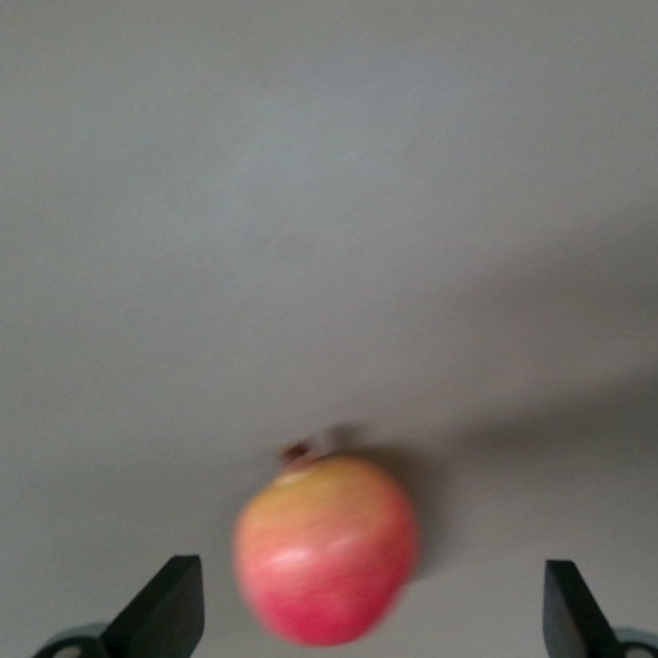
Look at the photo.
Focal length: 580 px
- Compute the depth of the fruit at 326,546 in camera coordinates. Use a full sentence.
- Relative to the camera, the fruit at 326,546 sits at a depth of 0.220 m.
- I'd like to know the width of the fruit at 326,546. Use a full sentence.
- A grasp on the fruit at 326,546 requires a jaw opening of about 0.071 m.
